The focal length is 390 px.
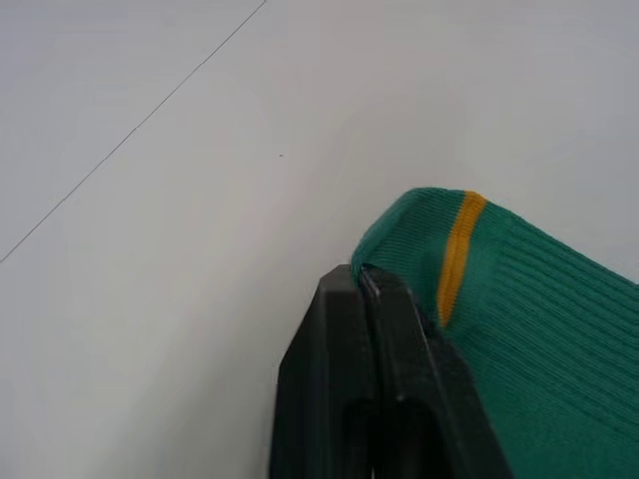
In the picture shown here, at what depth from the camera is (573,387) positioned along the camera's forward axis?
91mm

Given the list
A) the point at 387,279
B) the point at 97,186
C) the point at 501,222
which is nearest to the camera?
the point at 387,279

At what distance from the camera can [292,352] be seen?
66 mm

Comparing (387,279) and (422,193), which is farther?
(422,193)

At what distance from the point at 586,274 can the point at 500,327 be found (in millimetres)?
28

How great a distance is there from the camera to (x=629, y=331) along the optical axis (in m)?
0.10

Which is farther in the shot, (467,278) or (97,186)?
(97,186)

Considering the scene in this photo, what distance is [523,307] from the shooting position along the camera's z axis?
0.10 metres

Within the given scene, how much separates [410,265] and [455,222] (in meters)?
0.02

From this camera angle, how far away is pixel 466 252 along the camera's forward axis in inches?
4.12

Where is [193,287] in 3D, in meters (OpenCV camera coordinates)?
(-0.046, 0.018, 0.143)

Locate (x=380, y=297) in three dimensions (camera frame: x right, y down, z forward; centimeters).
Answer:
(1.1, 1.1, 7.1)

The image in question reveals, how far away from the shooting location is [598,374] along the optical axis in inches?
3.61

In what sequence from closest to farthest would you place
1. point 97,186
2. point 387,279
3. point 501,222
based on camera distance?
point 387,279, point 501,222, point 97,186

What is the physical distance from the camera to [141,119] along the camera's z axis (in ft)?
0.66

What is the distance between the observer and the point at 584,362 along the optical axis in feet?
0.31

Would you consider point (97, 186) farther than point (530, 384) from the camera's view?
Yes

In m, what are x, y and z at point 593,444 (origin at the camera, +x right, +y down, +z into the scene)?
(0.061, 0.046, 0.086)

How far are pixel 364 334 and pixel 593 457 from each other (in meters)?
0.07

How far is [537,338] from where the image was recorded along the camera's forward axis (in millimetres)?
95
